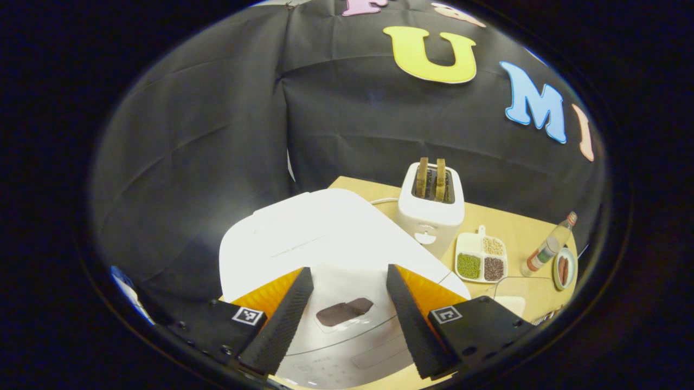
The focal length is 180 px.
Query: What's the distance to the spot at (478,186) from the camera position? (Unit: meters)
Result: The spot at (478,186) sits about 0.479 meters away.
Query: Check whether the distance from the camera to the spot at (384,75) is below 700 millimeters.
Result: yes
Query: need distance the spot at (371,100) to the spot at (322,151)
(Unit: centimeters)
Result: Best guess: 29.3 centimeters.
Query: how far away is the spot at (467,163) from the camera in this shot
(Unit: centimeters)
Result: About 45.7 centimeters from the camera.
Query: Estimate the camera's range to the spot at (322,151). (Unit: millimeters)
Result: 650 millimeters or so.
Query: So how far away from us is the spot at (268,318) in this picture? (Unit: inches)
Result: The depth is 2.7 inches.
